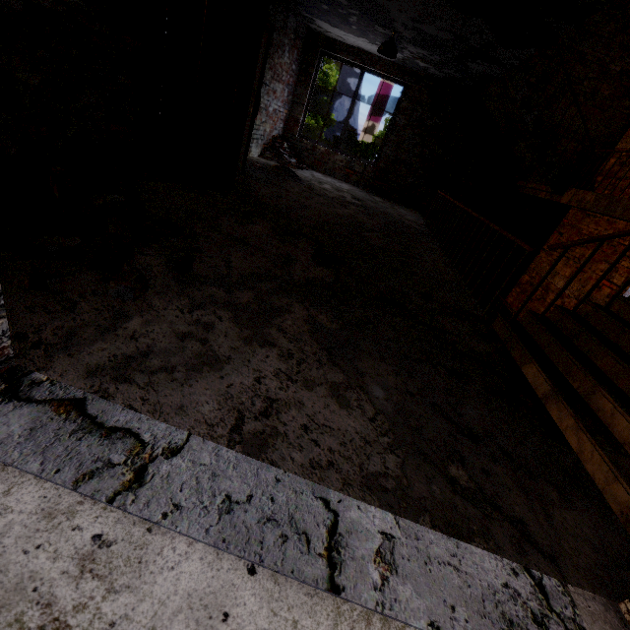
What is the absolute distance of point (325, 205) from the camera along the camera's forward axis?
18.8 ft

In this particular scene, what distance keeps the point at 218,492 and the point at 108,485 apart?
1.05 ft

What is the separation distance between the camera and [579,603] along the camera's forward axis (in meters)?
1.11

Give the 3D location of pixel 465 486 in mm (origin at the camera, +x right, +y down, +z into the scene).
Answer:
(659, 754, 1383)

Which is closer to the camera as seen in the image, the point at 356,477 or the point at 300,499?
the point at 300,499

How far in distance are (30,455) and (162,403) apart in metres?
0.40

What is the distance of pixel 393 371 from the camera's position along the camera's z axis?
76.8 inches

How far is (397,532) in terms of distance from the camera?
43.9 inches

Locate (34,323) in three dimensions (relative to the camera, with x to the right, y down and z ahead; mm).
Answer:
(-1210, 36, 1361)

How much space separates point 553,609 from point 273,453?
109 cm

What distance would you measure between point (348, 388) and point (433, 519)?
673mm

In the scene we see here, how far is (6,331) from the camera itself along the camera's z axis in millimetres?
1091

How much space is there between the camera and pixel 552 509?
144cm

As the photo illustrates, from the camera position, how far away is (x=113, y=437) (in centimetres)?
107

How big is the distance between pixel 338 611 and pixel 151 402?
0.92 metres

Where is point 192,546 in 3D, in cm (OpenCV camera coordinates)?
(-35, 66, 90)

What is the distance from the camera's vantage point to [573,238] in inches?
337

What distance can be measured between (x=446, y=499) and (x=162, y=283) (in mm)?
1862

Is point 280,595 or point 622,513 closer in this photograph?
point 280,595

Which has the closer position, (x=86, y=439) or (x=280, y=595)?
(x=280, y=595)

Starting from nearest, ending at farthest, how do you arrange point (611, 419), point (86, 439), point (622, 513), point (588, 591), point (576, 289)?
point (86, 439)
point (588, 591)
point (622, 513)
point (611, 419)
point (576, 289)

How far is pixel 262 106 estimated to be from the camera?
7.38 m

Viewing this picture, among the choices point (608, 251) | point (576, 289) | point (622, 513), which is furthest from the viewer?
point (576, 289)
